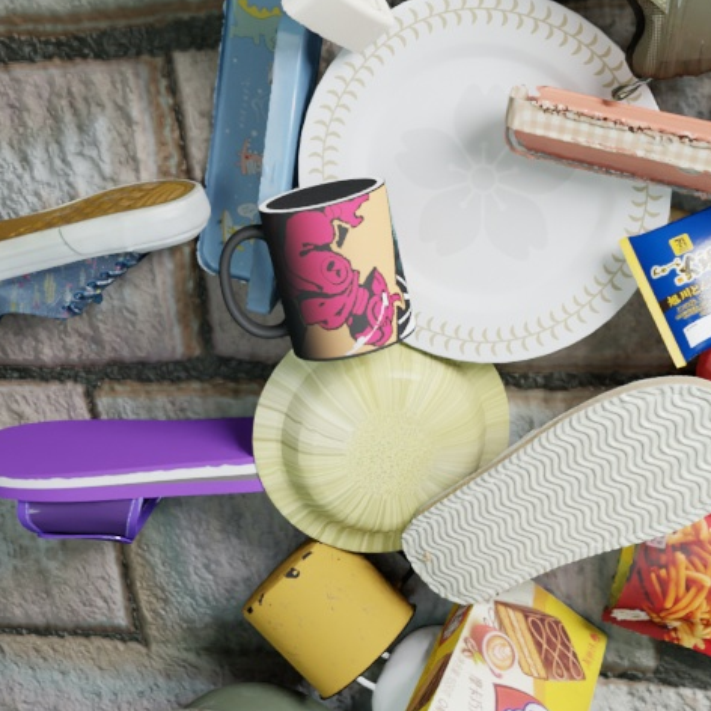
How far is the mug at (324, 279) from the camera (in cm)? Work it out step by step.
Edges: (216, 268), (401, 268)
True size ≈ 11.9 cm
Apparent size = 401 - 216 = 185 px
Focal length ≈ 1380 px
Distance from the camera = focal length × true size / apparent size = 1380 × 11.9 / 185 = 88.8 cm
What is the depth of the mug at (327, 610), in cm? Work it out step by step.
Edges: (278, 565), (373, 664)
True size ≈ 10.5 cm
Apparent size = √((373 - 278)² + (664 - 565)²) = 137 px
Distance from the camera = focal length × true size / apparent size = 1380 × 10.5 / 137 = 105.8 cm
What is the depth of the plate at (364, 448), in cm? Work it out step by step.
Edges: (252, 445), (508, 445)
True size ≈ 17.9 cm
Apparent size = 508 - 252 = 256 px
Distance from the camera = focal length × true size / apparent size = 1380 × 17.9 / 256 = 96.5 cm
